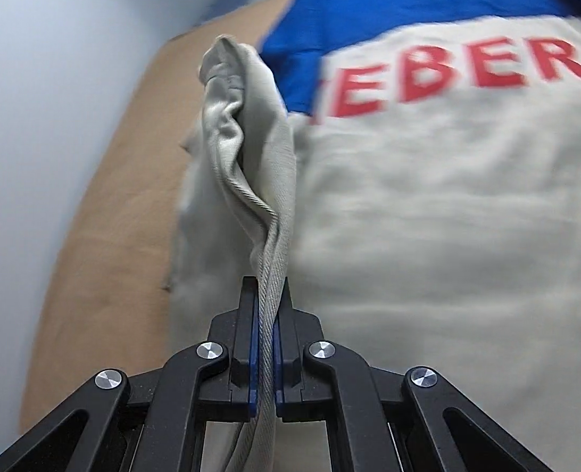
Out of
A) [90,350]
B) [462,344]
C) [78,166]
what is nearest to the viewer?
[462,344]

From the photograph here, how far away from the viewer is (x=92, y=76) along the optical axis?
1.160 feet

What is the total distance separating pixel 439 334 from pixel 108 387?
12.2cm

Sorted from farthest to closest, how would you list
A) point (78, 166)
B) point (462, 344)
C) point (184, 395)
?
point (78, 166), point (462, 344), point (184, 395)

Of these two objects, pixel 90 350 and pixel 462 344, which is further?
pixel 90 350

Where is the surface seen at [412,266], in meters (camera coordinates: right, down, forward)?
(0.054, 0.014, 0.137)

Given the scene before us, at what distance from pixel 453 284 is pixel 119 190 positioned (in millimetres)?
328

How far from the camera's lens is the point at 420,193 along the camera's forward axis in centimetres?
14.8

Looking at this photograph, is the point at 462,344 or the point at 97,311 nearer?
the point at 462,344

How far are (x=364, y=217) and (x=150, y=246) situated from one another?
0.616 feet

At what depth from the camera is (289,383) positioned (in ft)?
0.249

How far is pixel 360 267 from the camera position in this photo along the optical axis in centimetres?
14.5

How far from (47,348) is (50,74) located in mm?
349

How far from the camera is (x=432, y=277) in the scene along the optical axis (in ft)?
0.434

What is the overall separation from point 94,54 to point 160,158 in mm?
232

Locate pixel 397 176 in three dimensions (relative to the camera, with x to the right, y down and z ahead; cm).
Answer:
(5.4, -2.9, 15.6)

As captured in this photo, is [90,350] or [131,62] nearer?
[90,350]

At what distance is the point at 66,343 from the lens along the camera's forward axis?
0.277 metres

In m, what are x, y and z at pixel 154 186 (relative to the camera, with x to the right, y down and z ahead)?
(-0.128, -0.045, 0.287)

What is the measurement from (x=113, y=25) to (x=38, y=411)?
548 millimetres

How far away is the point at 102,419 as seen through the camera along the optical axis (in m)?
0.053

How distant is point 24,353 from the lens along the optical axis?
322 millimetres

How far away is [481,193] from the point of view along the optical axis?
134mm
